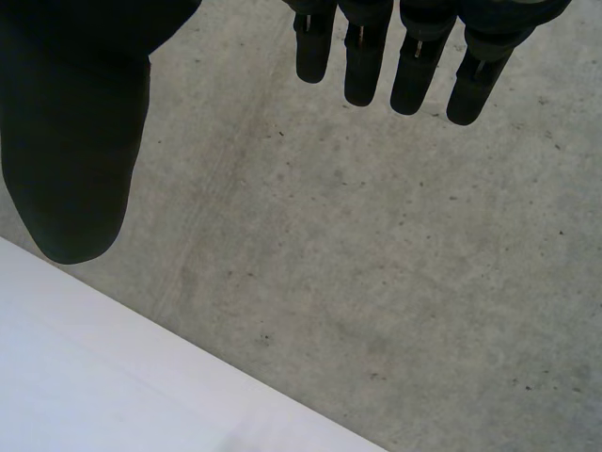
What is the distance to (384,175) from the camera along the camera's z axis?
25.65 inches

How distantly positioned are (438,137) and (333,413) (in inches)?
20.58

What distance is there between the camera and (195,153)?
70.4 cm

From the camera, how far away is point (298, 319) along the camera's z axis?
2.205 feet

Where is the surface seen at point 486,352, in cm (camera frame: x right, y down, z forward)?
(32.0, 22.0, 62.3)

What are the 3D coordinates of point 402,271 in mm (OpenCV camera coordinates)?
(182, 85, 645)

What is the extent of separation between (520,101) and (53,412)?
793mm

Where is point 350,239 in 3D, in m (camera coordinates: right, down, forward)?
(0.093, 0.030, 0.660)

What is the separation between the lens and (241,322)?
0.688m

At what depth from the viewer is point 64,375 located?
1.509 feet

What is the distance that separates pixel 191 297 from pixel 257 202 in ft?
0.719

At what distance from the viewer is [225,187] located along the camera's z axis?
2.280ft

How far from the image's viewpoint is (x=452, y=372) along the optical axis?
2.071 ft

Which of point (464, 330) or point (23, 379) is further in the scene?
point (464, 330)

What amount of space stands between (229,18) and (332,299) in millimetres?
559

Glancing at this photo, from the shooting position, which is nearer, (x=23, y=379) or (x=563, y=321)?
(x=23, y=379)

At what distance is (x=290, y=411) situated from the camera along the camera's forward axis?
62.7 centimetres

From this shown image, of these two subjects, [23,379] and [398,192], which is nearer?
[23,379]

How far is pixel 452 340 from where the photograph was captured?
2.073 ft

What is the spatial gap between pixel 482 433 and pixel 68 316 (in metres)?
0.714

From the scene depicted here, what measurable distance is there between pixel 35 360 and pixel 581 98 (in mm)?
896
